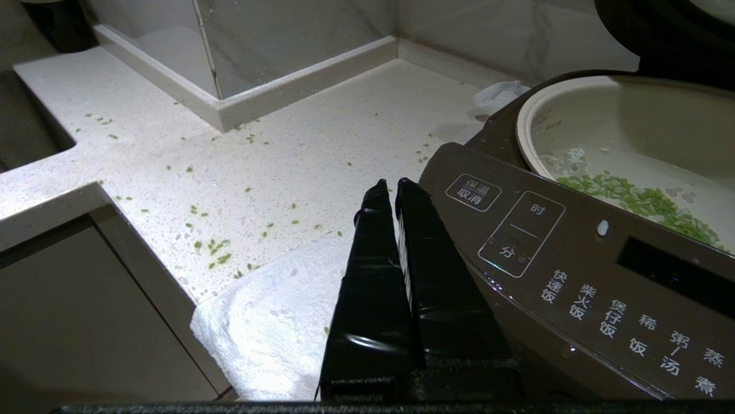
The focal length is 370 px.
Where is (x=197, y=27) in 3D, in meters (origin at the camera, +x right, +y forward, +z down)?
(-0.219, 0.466, -0.232)

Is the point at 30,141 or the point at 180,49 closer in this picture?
the point at 180,49

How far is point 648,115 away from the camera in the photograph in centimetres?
31.4

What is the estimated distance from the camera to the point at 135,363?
689 mm

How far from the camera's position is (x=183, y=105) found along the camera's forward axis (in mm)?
555

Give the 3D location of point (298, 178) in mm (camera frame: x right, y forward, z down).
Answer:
(-81, 423, -35)

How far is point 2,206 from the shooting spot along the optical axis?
43.3 centimetres

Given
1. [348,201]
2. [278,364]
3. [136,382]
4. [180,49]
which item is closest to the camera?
[278,364]

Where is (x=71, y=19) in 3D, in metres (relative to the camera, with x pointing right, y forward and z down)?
(-0.617, 0.756, -0.394)

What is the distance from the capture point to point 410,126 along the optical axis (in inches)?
19.21

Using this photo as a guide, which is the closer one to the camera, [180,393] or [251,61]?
[251,61]

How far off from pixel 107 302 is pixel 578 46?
818 mm

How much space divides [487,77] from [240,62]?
381mm

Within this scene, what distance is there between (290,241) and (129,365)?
1.822 feet

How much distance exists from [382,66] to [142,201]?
447mm

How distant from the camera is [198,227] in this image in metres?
0.38

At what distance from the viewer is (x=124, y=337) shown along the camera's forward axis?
64.2 cm

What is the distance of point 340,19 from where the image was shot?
1.972ft

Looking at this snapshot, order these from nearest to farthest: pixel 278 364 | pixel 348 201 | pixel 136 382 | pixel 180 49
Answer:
pixel 278 364 < pixel 348 201 < pixel 180 49 < pixel 136 382

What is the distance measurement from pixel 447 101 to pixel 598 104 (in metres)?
0.24

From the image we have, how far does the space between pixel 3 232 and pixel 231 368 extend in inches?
14.79

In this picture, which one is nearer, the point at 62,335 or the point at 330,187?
the point at 330,187

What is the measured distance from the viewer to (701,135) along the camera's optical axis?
30.5 cm
